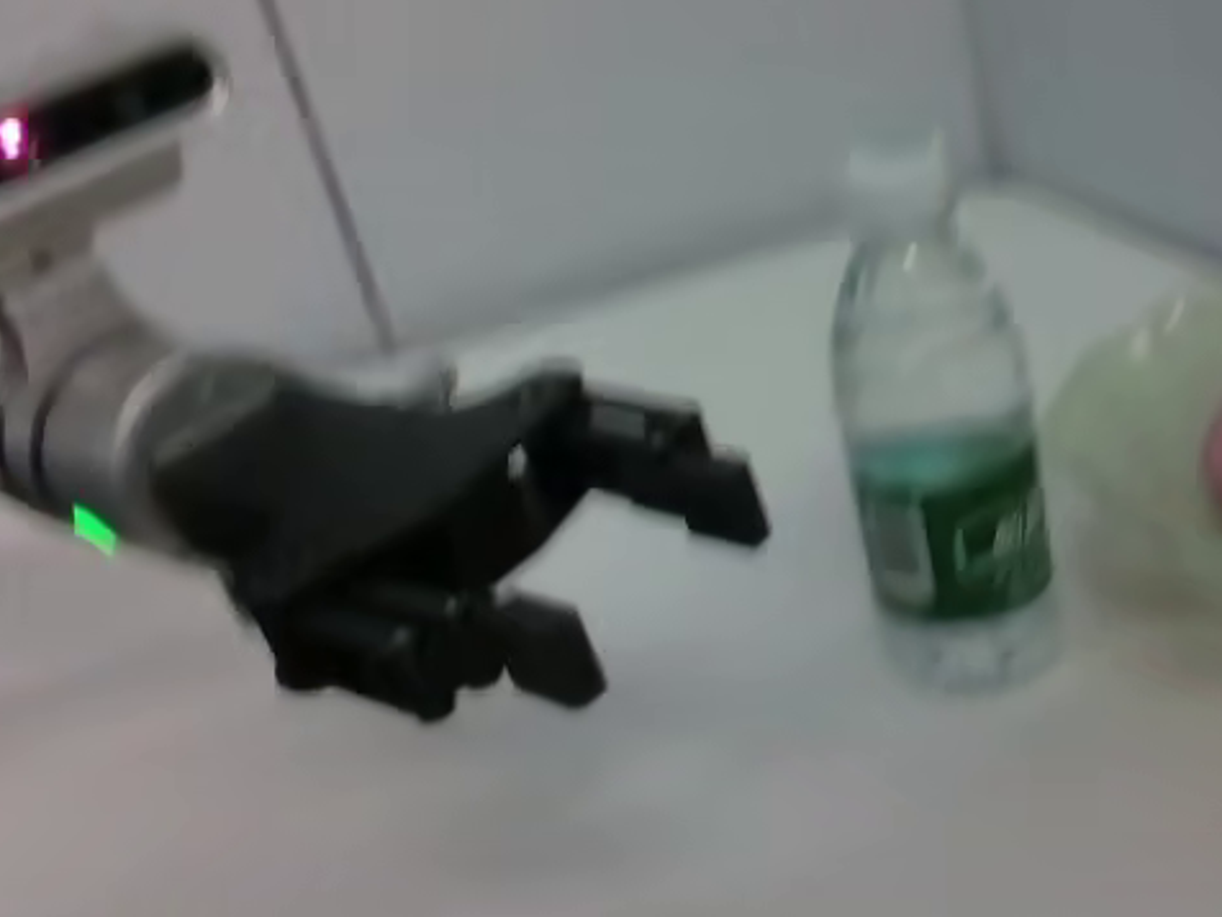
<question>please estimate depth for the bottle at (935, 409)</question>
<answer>approx. 46.0 cm</answer>
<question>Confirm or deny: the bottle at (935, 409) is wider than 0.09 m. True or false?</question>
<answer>false</answer>
